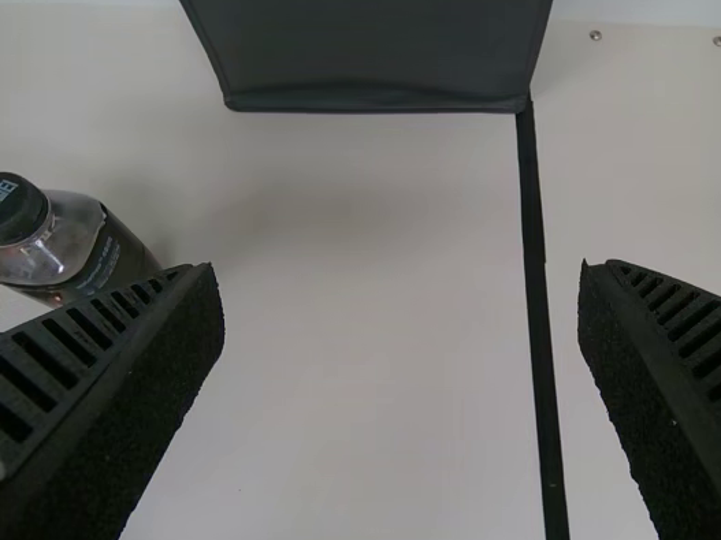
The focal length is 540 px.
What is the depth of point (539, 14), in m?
0.43
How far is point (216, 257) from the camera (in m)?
0.46
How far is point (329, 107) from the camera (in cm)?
51.9
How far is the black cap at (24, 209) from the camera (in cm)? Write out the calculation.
True span ≈ 3.3 cm
Endpoints: (24, 179), (24, 238)
Span in pixels = 238 - 179 = 59 px
Distance from the camera = focal length * true span / span in pixels = 540 * 3.3 / 59 = 30.2 cm
